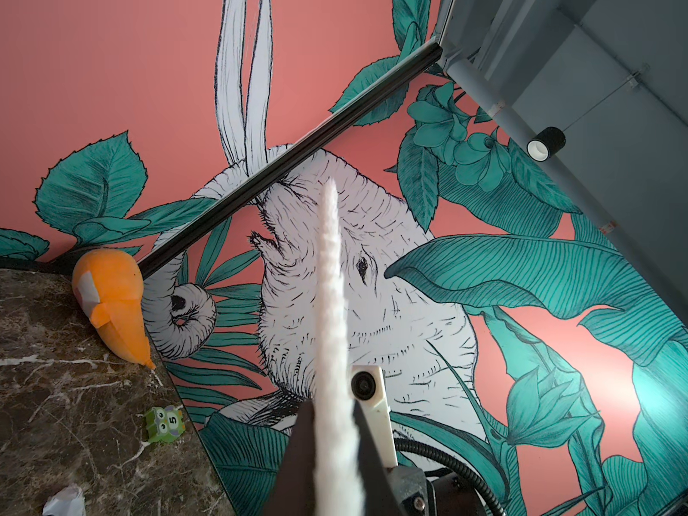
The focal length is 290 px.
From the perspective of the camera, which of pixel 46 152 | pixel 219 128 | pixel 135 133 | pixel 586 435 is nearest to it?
pixel 46 152

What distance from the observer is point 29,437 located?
0.34m

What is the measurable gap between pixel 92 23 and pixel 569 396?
96.1 cm

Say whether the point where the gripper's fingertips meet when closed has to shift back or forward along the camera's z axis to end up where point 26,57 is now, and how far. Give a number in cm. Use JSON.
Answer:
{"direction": "forward", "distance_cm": 19.7}

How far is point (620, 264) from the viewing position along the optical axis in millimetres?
655

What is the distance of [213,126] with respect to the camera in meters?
0.52

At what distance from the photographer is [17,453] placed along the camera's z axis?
12.59 inches

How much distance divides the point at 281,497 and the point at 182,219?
2.393 feet

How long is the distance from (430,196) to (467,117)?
0.22 meters

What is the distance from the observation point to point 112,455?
0.41 m

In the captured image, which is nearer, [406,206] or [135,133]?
[135,133]

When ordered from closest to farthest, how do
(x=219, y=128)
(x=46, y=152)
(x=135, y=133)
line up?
(x=46, y=152) → (x=135, y=133) → (x=219, y=128)

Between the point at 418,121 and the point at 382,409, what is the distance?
2.245 feet

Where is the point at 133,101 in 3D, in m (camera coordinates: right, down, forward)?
(-0.304, -0.211, 0.397)

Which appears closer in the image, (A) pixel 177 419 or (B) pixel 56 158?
(B) pixel 56 158

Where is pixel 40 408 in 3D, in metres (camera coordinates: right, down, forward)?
(-0.396, 0.183, 0.364)

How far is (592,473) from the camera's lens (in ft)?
2.00

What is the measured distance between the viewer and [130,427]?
0.46 metres

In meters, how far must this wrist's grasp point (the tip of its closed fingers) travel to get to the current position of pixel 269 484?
0.69

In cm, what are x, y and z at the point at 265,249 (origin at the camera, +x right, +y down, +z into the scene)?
(-19.8, -2.1, 71.5)

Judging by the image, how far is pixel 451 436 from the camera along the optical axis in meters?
0.63

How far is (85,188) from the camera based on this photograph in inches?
17.96

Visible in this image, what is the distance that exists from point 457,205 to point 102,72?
0.68m

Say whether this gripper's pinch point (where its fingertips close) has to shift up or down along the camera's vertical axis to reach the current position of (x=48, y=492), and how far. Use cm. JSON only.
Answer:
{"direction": "down", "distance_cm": 20.6}

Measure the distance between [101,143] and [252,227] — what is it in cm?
34.7

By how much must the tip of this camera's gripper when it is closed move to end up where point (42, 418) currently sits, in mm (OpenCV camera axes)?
(-383, 145, 265)

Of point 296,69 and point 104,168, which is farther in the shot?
point 296,69
